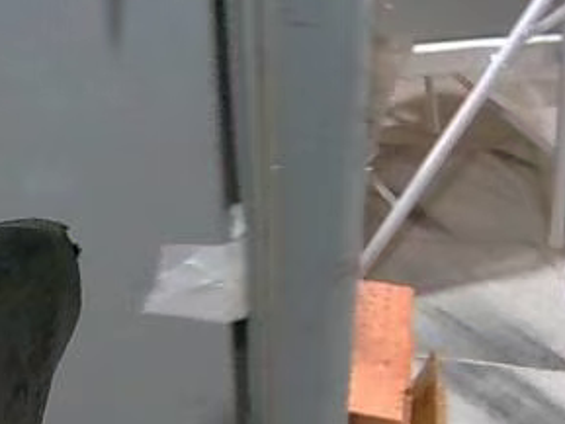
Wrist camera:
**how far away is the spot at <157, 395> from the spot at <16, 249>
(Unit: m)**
0.253 metres

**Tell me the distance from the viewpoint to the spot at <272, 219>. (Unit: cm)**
26.9 centimetres

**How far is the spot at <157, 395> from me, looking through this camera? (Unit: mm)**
327 millimetres

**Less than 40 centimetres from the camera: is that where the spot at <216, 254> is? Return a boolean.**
True

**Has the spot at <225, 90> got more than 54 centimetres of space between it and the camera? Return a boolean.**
False

